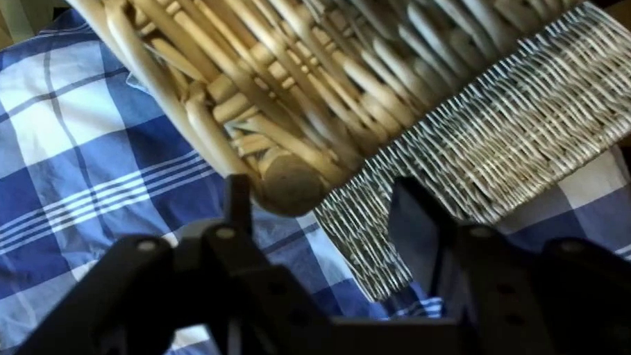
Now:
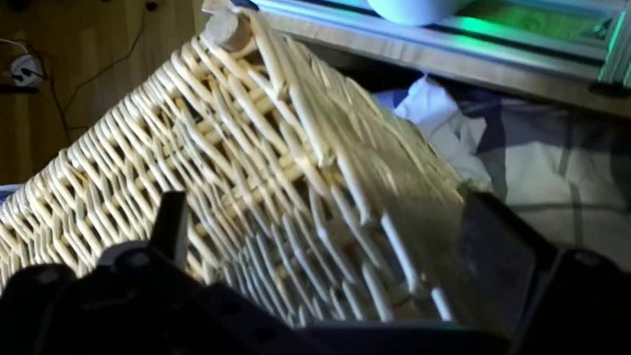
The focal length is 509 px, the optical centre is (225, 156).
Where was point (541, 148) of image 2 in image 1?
out of view
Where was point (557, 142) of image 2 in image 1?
out of view
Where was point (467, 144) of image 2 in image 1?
hidden
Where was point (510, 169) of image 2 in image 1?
hidden
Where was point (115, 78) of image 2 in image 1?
out of view
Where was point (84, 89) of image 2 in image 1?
out of view
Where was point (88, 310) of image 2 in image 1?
on the gripper
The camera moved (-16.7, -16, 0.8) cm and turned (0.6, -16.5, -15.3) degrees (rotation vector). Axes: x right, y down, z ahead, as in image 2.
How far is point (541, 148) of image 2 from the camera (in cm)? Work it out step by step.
In image 1: out of view, so can't triangulate
Depth ≈ 59.3 cm
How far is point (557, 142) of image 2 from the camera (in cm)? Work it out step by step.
In image 1: out of view, so can't triangulate
Depth ≈ 58.9 cm
